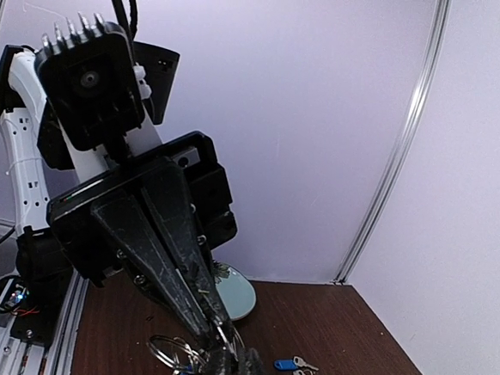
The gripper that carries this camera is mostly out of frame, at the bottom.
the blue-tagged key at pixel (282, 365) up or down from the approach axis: Down.
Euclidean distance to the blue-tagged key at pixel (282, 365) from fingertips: 44.1 cm.
